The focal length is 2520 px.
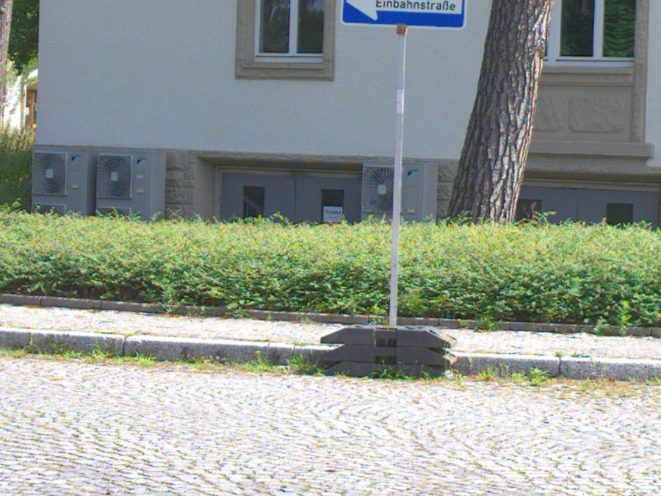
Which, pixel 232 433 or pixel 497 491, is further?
pixel 232 433

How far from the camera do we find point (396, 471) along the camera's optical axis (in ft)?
36.4

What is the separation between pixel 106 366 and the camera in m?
15.6

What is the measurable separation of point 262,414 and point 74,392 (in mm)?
1358

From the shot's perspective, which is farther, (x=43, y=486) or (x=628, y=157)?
(x=628, y=157)

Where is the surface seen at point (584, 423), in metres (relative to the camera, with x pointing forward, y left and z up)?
(13.27, -1.33, -0.92)

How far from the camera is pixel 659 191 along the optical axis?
30.8 meters

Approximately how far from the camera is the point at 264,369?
16350 millimetres

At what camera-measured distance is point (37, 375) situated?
1467cm

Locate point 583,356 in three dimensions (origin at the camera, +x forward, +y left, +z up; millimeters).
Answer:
(16309, -1637, -699)

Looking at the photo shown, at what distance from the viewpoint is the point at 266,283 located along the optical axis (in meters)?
18.3

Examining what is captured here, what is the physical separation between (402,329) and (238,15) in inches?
643

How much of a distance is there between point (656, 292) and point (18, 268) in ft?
15.6

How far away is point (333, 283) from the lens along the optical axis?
18.2 metres

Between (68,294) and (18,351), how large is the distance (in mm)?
1992

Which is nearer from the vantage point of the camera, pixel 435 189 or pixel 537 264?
pixel 537 264

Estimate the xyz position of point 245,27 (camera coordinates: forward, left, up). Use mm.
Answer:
(33684, 1133, 2932)

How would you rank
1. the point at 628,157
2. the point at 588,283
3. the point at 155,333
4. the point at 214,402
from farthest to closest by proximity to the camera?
the point at 628,157 → the point at 588,283 → the point at 155,333 → the point at 214,402

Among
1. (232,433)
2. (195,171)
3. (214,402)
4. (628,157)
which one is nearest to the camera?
(232,433)

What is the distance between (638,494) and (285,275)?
26.2 ft

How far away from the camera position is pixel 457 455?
1176 centimetres

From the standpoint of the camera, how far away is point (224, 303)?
719 inches

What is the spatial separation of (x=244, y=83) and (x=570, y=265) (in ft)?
52.7
